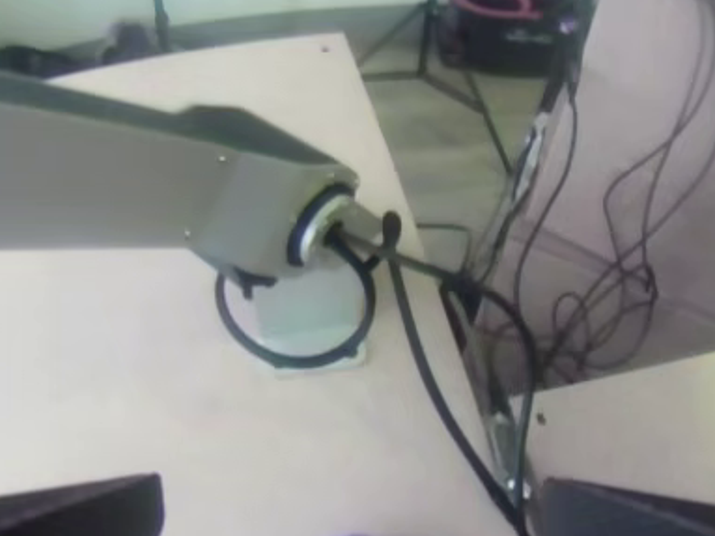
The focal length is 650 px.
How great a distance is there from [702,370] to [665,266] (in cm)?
51.4

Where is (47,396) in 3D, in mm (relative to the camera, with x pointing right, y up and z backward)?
(-174, -69, -326)

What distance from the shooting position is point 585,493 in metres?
0.092

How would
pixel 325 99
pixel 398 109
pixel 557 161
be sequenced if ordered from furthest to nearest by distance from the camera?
pixel 398 109 → pixel 557 161 → pixel 325 99

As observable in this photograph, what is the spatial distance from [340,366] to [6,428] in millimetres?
193

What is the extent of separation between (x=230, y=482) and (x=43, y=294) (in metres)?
0.172

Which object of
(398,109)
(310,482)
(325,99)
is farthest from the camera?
(398,109)

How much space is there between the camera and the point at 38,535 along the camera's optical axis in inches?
2.50

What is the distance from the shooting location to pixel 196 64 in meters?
0.506

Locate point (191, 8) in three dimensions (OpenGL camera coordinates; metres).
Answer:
(-0.488, 0.783, -1.773)

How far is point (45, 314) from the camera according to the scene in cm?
35.8

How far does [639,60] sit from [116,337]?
594 mm

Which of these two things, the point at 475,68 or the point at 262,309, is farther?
the point at 475,68

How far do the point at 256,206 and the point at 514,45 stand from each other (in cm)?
168.1

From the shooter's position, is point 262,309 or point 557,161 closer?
point 262,309

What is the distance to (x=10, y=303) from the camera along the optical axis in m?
0.361

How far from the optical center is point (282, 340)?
1.154 ft

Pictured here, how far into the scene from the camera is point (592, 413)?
1.112 feet

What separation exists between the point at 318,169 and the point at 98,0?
5.761 feet

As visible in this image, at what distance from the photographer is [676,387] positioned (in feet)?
1.157

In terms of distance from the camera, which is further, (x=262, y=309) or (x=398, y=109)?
(x=398, y=109)

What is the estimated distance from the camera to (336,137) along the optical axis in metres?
0.458

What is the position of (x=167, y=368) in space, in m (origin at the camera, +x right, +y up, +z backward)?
(-0.105, -0.054, -0.341)
